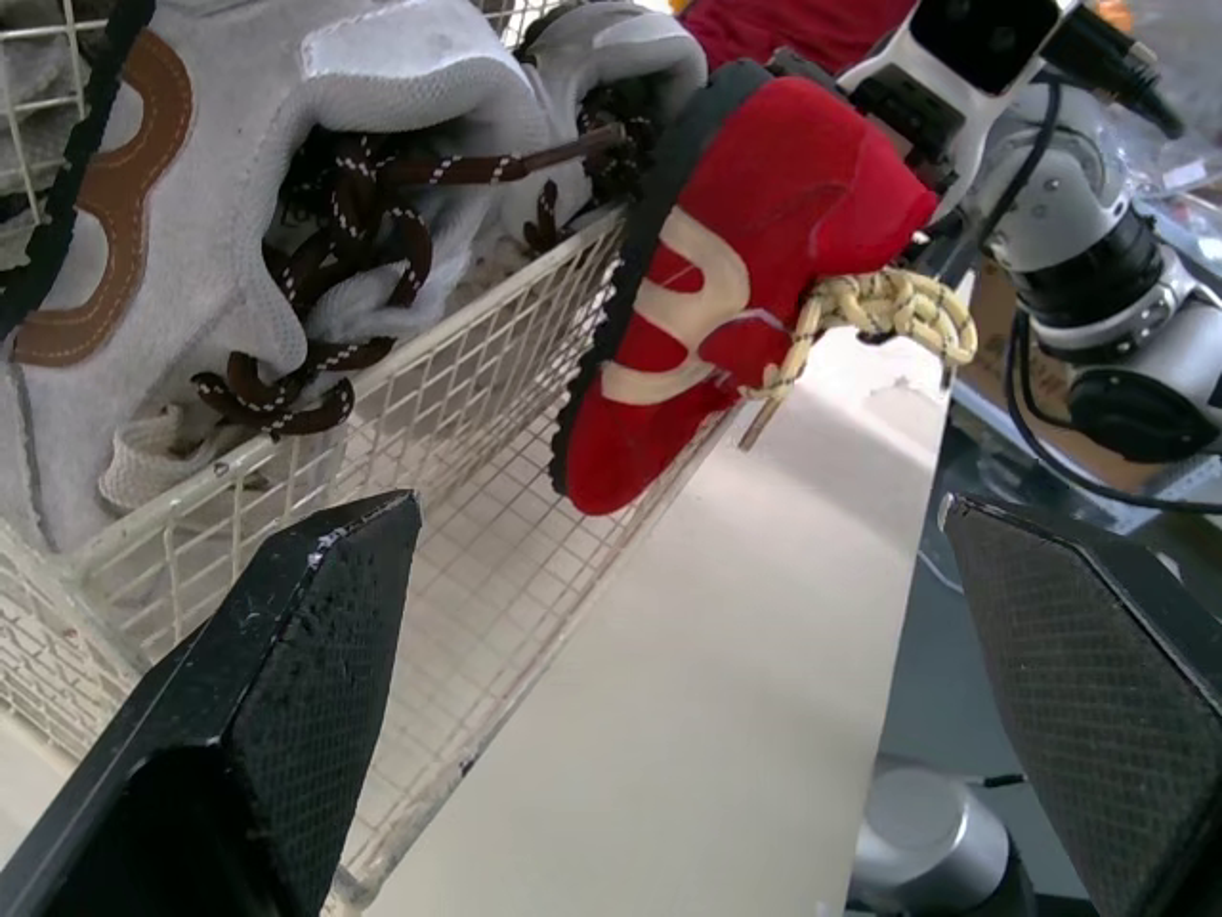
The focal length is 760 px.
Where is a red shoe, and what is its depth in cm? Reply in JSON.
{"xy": [778, 191], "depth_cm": 18.8}
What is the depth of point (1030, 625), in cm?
8.1
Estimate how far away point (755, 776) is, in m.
0.29
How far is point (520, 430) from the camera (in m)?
0.35
